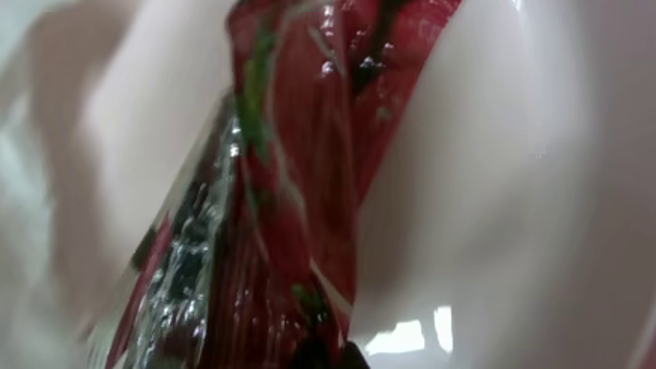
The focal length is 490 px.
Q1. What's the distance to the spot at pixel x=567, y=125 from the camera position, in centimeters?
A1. 10 cm

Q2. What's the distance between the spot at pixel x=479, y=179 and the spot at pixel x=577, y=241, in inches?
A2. 1 in

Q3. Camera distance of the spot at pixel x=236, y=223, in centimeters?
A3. 9 cm

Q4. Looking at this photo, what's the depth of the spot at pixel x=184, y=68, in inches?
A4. 4 in

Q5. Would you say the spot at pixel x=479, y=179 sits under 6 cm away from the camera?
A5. No

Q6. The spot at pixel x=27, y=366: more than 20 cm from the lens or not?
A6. No

